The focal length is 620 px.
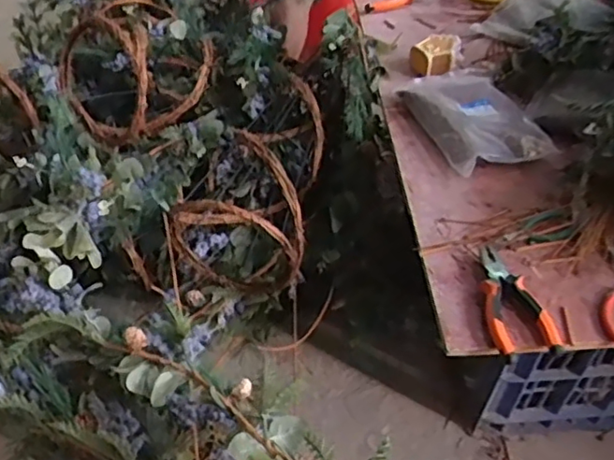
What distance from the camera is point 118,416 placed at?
83.2 cm

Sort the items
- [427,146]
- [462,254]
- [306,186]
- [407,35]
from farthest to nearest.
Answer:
1. [407,35]
2. [306,186]
3. [427,146]
4. [462,254]

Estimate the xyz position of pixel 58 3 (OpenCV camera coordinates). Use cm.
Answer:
(-50.1, -45.8, 124.4)

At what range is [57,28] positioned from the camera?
129.0cm

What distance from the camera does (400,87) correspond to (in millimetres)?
990

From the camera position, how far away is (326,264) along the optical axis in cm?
103.5

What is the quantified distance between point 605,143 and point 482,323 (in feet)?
0.939

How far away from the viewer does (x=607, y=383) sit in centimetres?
101.2

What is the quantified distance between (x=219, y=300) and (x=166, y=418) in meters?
0.187

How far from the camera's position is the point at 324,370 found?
3.777 feet

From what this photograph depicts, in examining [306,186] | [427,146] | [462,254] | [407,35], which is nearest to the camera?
[462,254]

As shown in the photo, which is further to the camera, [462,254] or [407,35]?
[407,35]

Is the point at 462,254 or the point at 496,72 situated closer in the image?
the point at 462,254

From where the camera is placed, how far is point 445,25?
1116 mm

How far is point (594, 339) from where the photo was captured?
690 millimetres

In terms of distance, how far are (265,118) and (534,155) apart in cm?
49.1

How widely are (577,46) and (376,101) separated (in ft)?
1.022

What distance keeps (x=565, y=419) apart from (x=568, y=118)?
53.4 cm

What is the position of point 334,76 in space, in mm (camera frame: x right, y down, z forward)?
(48, -267, 1070)

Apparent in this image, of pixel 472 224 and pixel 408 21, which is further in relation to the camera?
pixel 408 21

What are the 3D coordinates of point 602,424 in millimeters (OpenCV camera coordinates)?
(519, 343, 1089)

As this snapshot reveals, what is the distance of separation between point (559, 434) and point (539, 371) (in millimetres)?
201

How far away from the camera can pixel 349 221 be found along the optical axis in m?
1.011
